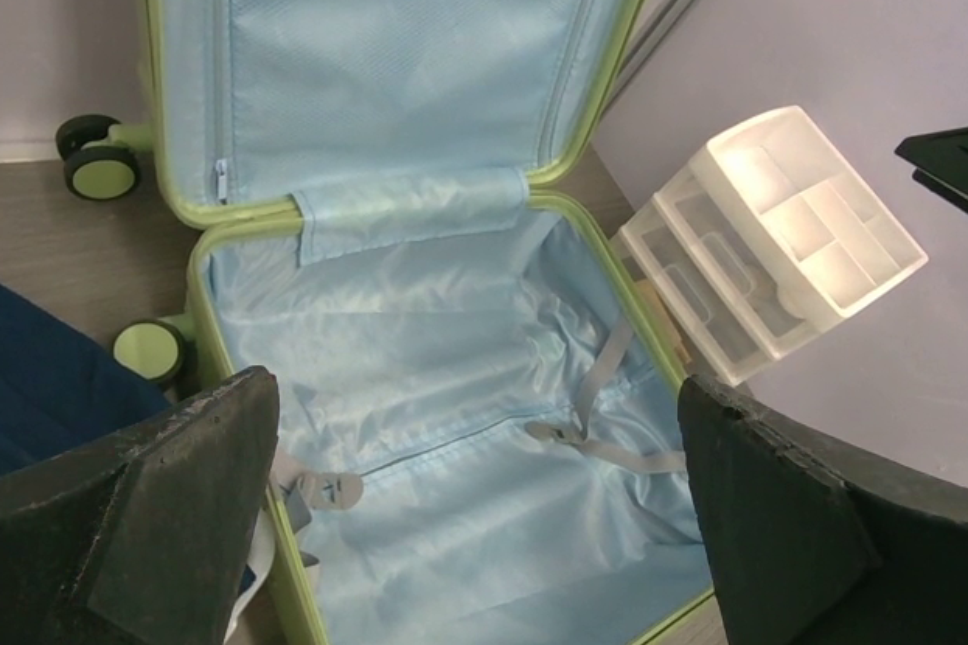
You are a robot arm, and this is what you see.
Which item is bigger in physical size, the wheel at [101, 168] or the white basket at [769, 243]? The white basket
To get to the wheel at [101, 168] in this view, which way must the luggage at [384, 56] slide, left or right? Left
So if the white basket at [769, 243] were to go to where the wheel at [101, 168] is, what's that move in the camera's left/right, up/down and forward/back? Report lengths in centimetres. Left: 60.1 centimetres, up: 4.6 centimetres and back: 15.8 centimetres
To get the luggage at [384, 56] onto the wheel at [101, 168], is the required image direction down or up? Down
